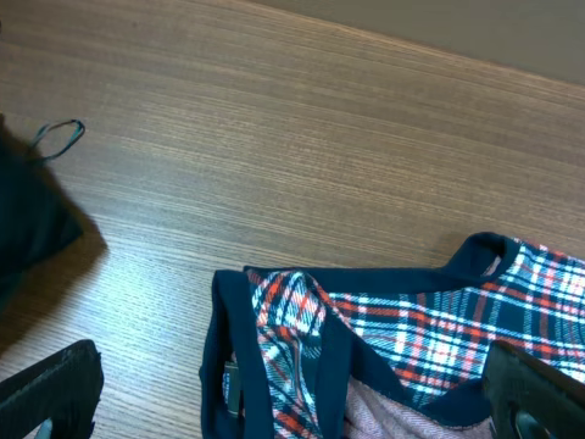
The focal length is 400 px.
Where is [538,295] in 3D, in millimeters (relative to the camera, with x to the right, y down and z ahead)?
(180, 56, 286)

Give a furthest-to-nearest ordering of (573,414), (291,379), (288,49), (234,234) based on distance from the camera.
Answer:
(288,49)
(234,234)
(291,379)
(573,414)

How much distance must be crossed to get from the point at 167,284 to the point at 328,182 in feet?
0.484

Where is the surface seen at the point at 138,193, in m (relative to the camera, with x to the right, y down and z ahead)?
(-0.122, -0.021, 0.313)

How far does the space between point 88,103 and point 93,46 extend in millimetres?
66

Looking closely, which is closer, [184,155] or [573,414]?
[573,414]

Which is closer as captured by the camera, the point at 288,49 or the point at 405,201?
the point at 405,201

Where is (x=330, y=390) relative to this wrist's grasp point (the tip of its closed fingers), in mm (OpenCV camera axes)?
(23, 70, 144)

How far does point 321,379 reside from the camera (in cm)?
24.3

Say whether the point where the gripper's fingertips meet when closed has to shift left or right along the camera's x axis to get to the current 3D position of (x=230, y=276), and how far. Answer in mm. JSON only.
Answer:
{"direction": "left", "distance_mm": 42}

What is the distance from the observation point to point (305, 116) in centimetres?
34.9

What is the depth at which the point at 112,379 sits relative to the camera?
0.849 ft

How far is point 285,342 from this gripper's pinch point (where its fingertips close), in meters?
0.165

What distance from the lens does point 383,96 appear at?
36.1 centimetres

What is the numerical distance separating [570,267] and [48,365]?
0.333 metres

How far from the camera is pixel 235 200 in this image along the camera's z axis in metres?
0.314

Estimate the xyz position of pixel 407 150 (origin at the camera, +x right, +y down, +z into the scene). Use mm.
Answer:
(99, -59, 339)

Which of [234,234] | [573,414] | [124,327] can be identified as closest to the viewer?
[573,414]

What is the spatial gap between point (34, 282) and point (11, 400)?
255 millimetres

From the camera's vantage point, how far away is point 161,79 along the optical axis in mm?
359

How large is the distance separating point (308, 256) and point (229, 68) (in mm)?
194

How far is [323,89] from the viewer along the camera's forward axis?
0.361m

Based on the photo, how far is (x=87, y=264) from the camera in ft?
0.947

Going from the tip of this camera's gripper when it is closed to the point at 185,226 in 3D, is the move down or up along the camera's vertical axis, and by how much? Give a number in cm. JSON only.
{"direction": "up", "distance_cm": 2.9}

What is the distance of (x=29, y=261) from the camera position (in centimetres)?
24.6

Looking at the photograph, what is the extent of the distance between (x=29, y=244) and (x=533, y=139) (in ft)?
1.316

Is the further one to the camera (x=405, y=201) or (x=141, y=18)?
(x=141, y=18)
